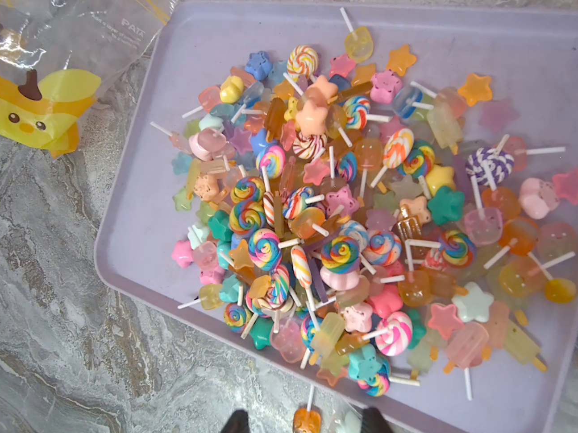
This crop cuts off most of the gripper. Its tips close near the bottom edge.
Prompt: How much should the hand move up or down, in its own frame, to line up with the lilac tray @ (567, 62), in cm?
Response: 10.6 centimeters up.

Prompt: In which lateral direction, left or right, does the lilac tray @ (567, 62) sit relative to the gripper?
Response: Right.

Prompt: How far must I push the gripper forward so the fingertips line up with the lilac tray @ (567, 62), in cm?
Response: 16.8 centimeters.

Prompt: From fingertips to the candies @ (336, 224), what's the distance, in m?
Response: 0.112 meters.

